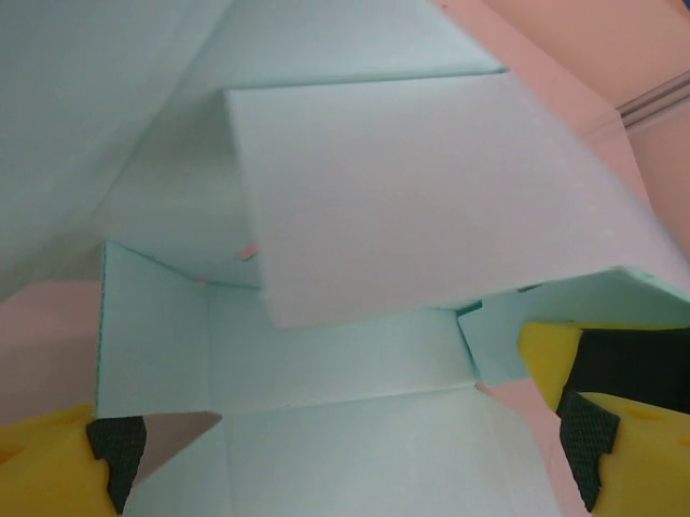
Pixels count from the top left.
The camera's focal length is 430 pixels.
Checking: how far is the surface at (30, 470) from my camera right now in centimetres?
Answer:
6.3 cm
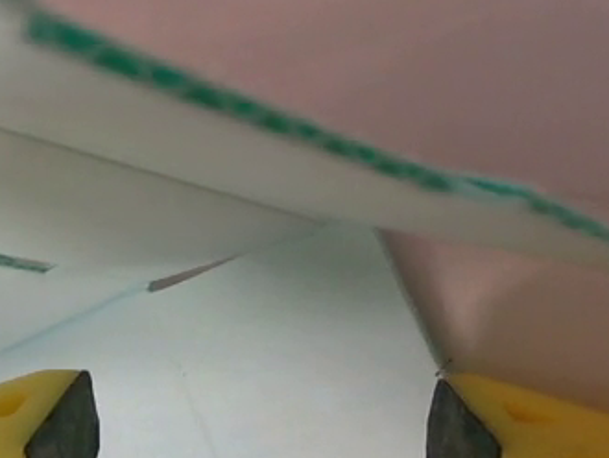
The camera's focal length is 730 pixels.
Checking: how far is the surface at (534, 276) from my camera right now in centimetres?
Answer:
9.2 cm
